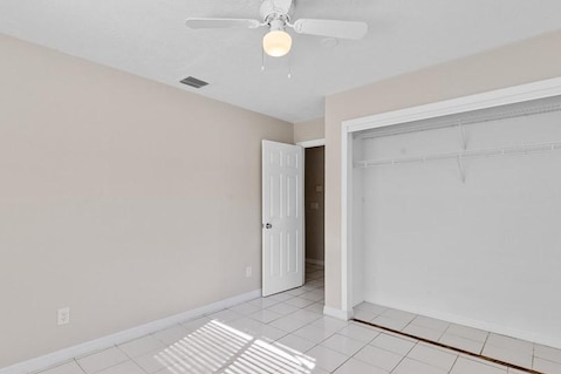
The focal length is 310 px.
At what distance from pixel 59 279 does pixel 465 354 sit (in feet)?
11.2

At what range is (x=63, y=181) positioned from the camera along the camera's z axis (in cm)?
238

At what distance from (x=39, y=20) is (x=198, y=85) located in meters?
1.40

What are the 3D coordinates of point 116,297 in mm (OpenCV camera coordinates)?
(-1514, 1015, 2650)

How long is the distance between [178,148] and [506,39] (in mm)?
2973

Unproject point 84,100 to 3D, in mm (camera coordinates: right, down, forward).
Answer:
(-1682, -736, 2543)

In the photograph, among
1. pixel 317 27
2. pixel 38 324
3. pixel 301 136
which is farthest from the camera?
pixel 301 136

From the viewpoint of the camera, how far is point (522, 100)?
254 cm

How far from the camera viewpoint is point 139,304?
2810 millimetres

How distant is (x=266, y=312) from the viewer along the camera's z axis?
349cm

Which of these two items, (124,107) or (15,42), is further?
(124,107)

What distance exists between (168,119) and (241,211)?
4.72 ft

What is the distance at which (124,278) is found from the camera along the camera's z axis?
2.72 m

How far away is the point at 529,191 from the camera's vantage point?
2923 millimetres

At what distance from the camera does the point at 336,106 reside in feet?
11.5

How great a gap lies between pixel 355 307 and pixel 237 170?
2.22m

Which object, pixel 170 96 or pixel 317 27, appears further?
pixel 170 96

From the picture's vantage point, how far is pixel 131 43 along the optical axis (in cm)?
237

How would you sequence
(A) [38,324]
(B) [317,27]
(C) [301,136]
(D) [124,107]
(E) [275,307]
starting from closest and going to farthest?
(B) [317,27] → (A) [38,324] → (D) [124,107] → (E) [275,307] → (C) [301,136]

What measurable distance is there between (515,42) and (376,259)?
2458mm

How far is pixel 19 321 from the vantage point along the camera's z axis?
2.09m

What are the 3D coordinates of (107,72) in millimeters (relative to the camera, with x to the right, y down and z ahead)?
(-1570, -1025, 2703)

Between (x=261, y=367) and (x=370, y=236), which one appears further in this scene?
(x=370, y=236)
